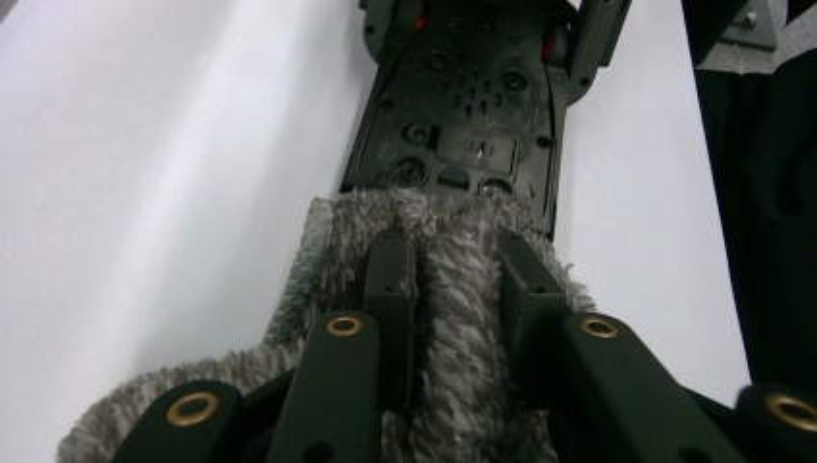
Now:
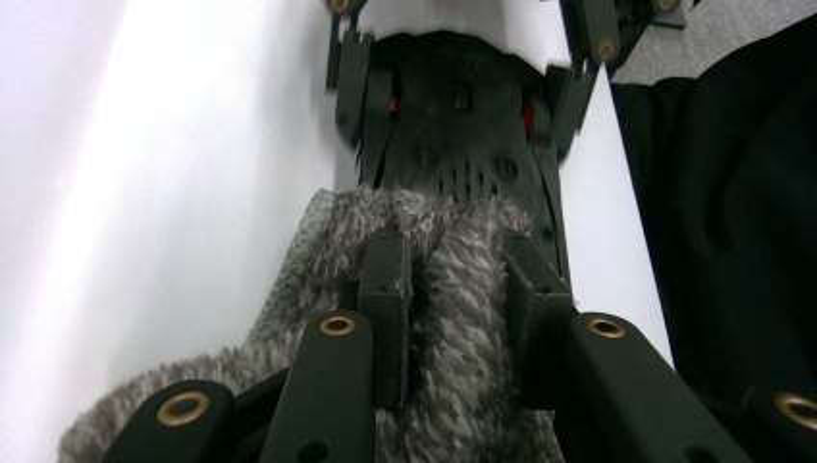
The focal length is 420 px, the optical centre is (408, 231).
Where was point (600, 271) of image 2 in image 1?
[662, 188]
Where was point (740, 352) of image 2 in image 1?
[804, 312]
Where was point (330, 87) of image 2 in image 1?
moved
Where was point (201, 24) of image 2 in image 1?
out of view
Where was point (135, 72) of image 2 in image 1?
out of view
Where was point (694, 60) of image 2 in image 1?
hidden
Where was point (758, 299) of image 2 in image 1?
out of view
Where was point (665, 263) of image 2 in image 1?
[729, 227]
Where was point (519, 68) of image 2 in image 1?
moved
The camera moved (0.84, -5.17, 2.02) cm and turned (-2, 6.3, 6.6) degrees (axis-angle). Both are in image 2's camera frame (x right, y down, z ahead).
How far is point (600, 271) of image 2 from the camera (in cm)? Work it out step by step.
In image 1: (662, 188)
Lens distortion: small
With the camera's turn undone = (662, 188) rotated by (2, -6.3, -6.6) degrees = (597, 151)
Shift in y = 151 - 271 = -120 px
Pixels from centre = 151 - 231 = -80 px
Depth = (focal length · move down - pixels from centre · move ahead) / shift = (420 · (-5.17) - (-80) · 2.02) / (-120) = (-2171.4 - (-161.6)) / (-120) = -2009.8 / (-120) = 16.7 cm
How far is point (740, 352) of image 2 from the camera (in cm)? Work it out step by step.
In image 1: (804, 312)
Lens distortion: small
With the camera's turn undone = (804, 312) rotated by (2, -6.3, -6.6) degrees = (728, 251)
Shift in y = 251 - 352 = -101 px
Pixels from centre = 251 - 231 = 20 px
Depth = (focal length · move down - pixels from centre · move ahead) / shift = (420 · (-5.17) - 20 · 2.02) / (-101) = (-2171.4 - 40.4) / (-101) = -2211.8 / (-101) = 21.9 cm
